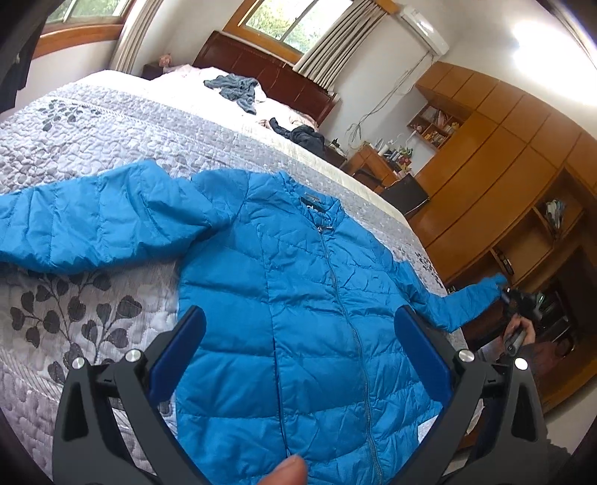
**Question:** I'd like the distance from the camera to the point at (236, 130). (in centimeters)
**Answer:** Roughly 58.4 cm from the viewpoint.

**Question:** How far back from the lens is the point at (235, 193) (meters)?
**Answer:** 0.354 m, roughly.

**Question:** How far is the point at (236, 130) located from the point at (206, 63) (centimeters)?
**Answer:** ~263.0 cm

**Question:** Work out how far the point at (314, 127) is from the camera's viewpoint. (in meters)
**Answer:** Around 2.438 m.

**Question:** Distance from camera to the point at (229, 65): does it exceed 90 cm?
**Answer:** Yes

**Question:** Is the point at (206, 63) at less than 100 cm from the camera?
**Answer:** No

